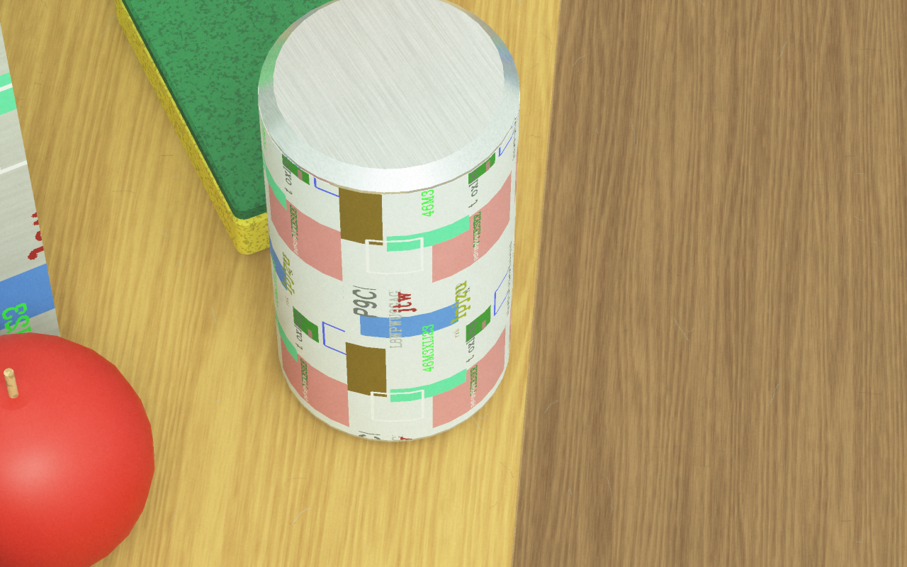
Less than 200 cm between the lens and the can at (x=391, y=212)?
yes

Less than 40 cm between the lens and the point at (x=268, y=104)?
no

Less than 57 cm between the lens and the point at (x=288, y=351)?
no

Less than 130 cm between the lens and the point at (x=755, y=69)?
no

